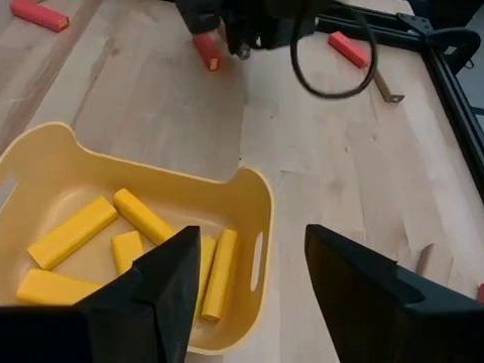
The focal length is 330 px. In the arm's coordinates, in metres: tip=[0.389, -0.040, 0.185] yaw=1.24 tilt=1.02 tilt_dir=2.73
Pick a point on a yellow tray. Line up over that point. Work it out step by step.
Yellow tray: pixel (47, 175)
Where the gripper would land: (207, 344)
Offset right in the picture: about -0.145 m
Offset up in the picture: about 0.120 m
Picture right, in the arm's axes = (cos(yaw), sin(yaw)) = (cos(1.24), sin(1.24)) = (0.325, 0.946)
Picture up, in the arm's axes = (-sin(yaw), cos(yaw)) = (-0.946, 0.325)
Move = offset right * picture right + offset up * picture up = -0.145 * (0.325, 0.946) + 0.120 * (-0.946, 0.325) = (-0.161, -0.098) m
New position = tip + move = (0.389, -0.040) + (-0.161, -0.098) = (0.228, -0.138) m
Distance to move = sqrt((-0.161)^2 + (-0.098)^2) = 0.188 m
Lined up to begin with (within 0.02 m)? 0.188 >= 0.02, so no
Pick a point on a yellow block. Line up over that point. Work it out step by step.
Yellow block: pixel (79, 228)
Where the gripper would land: (207, 344)
Offset right in the picture: about -0.113 m
Offset up in the picture: about 0.084 m
Picture right, in the arm's axes = (cos(yaw), sin(yaw)) = (cos(1.24), sin(1.24)) = (0.325, 0.946)
Picture up, in the arm's axes = (-sin(yaw), cos(yaw)) = (-0.946, 0.325)
Move = offset right * picture right + offset up * picture up = -0.113 * (0.325, 0.946) + 0.084 * (-0.946, 0.325) = (-0.116, -0.080) m
New position = tip + move = (0.389, -0.040) + (-0.116, -0.080) = (0.273, -0.120) m
Distance to move = sqrt((-0.116)^2 + (-0.080)^2) = 0.141 m
Lined up to begin with (within 0.02 m)? 0.141 >= 0.02, so no
